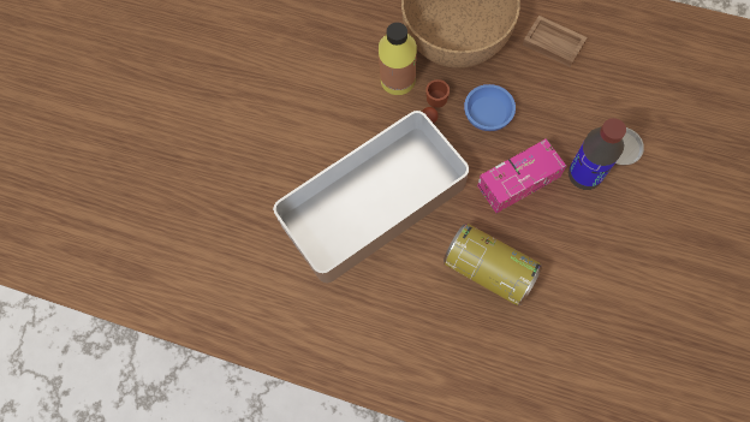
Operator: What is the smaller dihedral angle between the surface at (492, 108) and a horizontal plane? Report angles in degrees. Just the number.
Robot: 0
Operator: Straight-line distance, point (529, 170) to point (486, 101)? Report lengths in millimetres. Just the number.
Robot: 148
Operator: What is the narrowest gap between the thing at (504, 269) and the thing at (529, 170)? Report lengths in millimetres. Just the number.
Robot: 48
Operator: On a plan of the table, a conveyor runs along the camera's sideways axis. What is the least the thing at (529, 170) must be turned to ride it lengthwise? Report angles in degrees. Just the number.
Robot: 30
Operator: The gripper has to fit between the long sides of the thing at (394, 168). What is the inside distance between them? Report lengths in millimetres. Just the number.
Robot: 121
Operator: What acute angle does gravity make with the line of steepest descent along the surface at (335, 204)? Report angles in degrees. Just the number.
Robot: 90
